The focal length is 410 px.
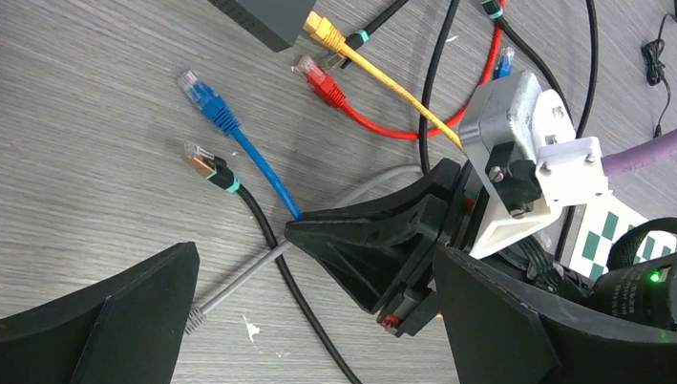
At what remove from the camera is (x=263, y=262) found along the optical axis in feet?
0.932

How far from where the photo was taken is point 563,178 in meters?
0.148

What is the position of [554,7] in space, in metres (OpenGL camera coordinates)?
(0.231, 0.198, -0.452)

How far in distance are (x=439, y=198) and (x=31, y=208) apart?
213 mm

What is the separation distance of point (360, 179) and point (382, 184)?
0.078ft

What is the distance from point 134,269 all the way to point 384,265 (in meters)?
0.161

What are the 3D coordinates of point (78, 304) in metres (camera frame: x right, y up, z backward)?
(-0.055, -0.024, -0.085)

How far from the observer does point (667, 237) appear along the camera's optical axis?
0.689 m

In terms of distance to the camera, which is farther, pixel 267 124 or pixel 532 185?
pixel 267 124

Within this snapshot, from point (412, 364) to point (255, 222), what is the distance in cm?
22.4

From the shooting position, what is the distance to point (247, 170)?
0.917ft

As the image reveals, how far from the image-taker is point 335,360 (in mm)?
333

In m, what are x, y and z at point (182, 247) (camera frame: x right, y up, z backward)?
(-0.051, -0.018, -0.133)

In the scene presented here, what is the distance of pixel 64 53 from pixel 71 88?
18mm

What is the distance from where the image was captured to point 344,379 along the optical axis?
1.151 feet

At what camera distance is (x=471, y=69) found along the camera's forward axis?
1.284 feet

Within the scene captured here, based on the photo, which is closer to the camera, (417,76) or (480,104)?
(480,104)

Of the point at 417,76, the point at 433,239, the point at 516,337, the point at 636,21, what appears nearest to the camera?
the point at 516,337

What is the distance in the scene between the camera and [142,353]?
10.1 cm

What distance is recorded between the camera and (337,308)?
0.337m

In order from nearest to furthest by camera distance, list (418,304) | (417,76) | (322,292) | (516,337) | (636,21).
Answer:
(516,337) < (418,304) < (322,292) < (417,76) < (636,21)

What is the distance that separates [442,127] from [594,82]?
0.251m

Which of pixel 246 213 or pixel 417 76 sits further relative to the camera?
pixel 417 76
